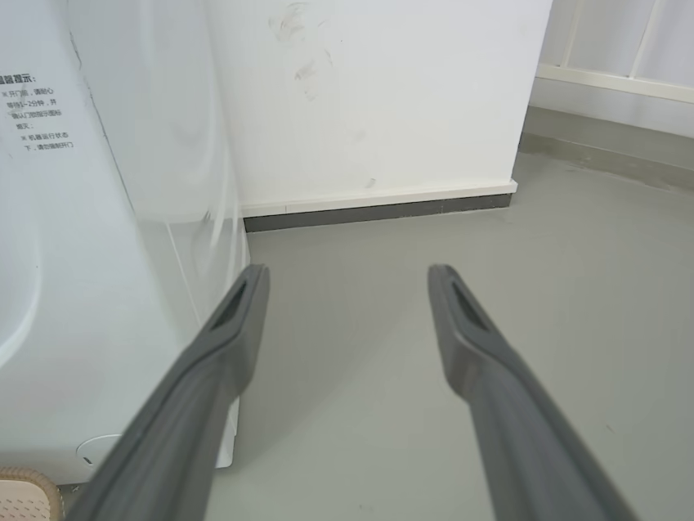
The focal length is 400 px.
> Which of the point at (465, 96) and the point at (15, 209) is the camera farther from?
the point at (465, 96)
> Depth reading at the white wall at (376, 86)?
approx. 0.838 m
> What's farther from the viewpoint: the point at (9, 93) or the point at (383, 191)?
the point at (383, 191)
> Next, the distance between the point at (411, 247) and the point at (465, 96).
approx. 0.353 m
